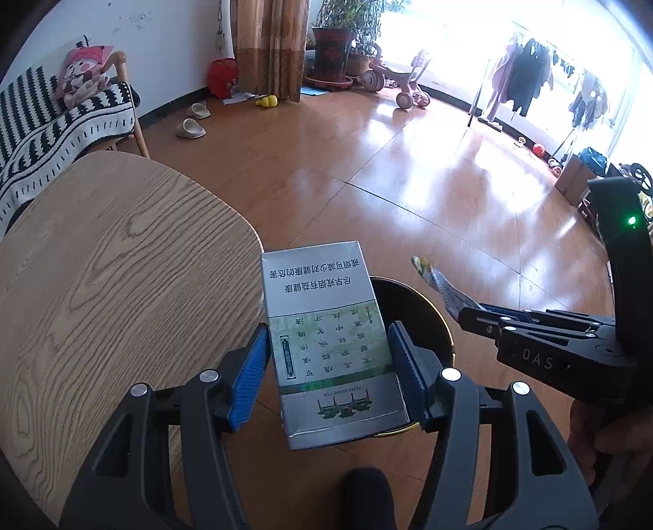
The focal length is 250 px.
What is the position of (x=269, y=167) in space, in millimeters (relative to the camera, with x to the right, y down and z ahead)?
(-243, -406, 982)

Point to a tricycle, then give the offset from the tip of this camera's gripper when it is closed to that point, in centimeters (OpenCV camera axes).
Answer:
[400,82], offset (62.5, -158.9, 152.7)

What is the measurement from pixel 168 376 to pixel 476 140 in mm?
2258

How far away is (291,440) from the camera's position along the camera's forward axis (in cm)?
8.6

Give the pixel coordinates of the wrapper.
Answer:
[437, 277]

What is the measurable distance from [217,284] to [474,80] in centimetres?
315.1

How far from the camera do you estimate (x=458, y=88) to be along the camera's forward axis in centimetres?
202.8

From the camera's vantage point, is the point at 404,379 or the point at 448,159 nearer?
the point at 404,379

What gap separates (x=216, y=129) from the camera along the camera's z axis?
1203mm

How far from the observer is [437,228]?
34.15 inches

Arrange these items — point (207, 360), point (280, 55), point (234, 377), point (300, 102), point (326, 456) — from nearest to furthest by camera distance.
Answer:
point (234, 377)
point (207, 360)
point (326, 456)
point (280, 55)
point (300, 102)

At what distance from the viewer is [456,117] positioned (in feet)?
6.247

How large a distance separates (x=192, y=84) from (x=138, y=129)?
1099 millimetres

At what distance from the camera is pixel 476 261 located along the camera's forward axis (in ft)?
2.602

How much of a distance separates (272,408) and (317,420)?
0.476 m

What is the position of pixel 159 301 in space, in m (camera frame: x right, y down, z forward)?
(-0.113, 0.025, 0.140)

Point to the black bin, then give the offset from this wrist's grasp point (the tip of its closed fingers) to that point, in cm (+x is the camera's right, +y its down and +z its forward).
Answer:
(429, 322), offset (16.8, 6.2, 25.2)

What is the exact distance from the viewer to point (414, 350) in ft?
0.300

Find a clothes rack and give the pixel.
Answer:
[531,82]

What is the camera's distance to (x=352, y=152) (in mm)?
1119

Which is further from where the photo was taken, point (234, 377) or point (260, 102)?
point (260, 102)

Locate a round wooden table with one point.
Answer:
[102,285]
